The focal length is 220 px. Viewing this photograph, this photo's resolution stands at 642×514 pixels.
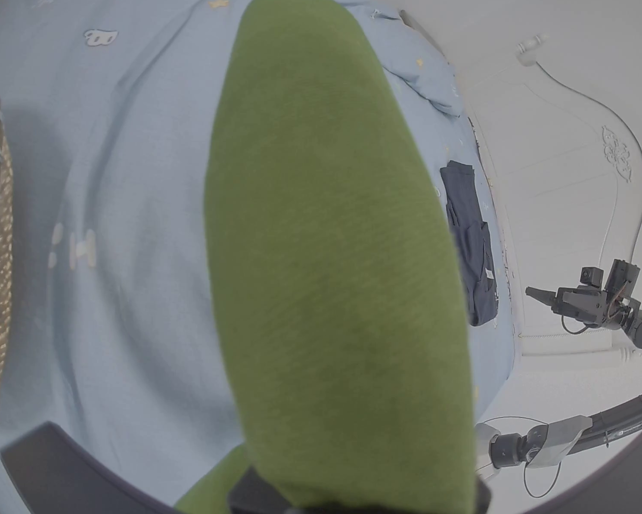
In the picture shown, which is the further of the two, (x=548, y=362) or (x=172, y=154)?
(x=548, y=362)

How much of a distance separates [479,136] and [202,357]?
120.2 cm

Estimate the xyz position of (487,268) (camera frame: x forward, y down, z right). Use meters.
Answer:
(0.509, 0.036, 0.453)

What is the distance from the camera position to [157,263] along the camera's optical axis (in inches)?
6.29

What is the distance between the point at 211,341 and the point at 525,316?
3.179ft

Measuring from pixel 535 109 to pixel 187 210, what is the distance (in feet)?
3.937

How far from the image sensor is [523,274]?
0.631 m

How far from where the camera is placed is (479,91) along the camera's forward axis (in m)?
0.754

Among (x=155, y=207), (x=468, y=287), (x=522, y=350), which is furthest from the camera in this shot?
(x=522, y=350)

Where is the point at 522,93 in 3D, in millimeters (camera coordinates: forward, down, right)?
(580, -724, 858)

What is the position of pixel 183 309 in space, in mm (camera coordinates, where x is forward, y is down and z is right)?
(165, 42, -111)

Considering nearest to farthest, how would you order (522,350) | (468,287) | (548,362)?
(468,287), (548,362), (522,350)

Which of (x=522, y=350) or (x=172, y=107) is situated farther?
(x=522, y=350)

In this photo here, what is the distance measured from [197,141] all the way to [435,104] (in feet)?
2.320

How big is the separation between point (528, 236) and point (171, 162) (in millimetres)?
1015

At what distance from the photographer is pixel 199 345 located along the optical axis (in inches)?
6.55

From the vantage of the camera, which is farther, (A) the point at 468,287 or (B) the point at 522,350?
(B) the point at 522,350

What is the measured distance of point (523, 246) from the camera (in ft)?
2.090

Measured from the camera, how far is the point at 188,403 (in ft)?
0.495

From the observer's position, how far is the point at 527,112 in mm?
577

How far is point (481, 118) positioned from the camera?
2.513 ft

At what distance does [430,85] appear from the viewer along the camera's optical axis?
499mm

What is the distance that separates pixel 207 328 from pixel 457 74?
1.512m
